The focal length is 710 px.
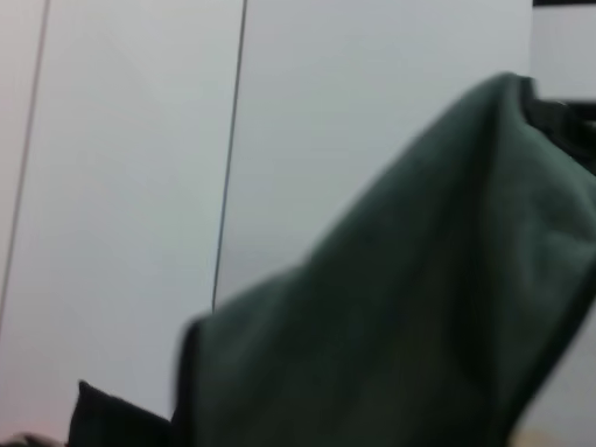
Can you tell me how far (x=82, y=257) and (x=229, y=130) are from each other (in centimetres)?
34.5

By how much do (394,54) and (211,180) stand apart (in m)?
0.293

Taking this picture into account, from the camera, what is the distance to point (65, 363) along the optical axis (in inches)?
26.70

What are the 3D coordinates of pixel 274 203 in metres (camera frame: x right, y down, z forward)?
(-0.032, -0.027, 0.971)

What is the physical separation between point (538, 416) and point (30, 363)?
3.232ft

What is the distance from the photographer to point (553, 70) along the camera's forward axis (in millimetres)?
1440

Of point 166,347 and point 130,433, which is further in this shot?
point 166,347

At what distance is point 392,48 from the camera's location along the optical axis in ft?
3.080

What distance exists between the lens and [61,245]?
663mm

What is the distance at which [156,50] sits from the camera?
0.784 meters

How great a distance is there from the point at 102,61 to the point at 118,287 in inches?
9.18

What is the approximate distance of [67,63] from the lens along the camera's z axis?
2.134ft

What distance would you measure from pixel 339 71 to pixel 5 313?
21.27 inches

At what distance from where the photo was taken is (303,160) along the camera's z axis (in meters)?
0.966

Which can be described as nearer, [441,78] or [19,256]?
[19,256]

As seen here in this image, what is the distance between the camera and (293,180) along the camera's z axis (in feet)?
3.175

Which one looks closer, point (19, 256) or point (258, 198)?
point (19, 256)

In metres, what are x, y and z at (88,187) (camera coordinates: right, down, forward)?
(-0.204, -0.035, 0.696)

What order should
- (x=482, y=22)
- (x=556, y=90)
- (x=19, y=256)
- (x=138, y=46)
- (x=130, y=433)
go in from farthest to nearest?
1. (x=556, y=90)
2. (x=482, y=22)
3. (x=138, y=46)
4. (x=19, y=256)
5. (x=130, y=433)

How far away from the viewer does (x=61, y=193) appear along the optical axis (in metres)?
0.658

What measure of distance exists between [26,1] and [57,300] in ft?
0.864

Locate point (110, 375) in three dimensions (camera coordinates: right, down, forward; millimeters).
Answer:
(-197, 160, 749)

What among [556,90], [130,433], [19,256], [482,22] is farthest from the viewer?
[556,90]
